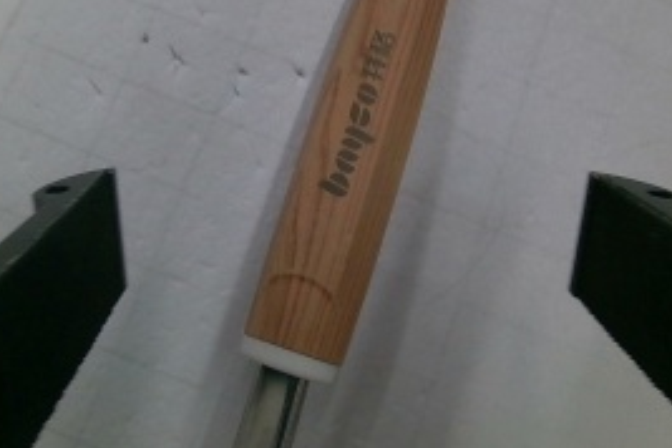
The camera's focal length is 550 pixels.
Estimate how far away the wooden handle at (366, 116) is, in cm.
12.0
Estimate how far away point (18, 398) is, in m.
0.067
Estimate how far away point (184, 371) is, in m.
0.123
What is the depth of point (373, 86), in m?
0.118
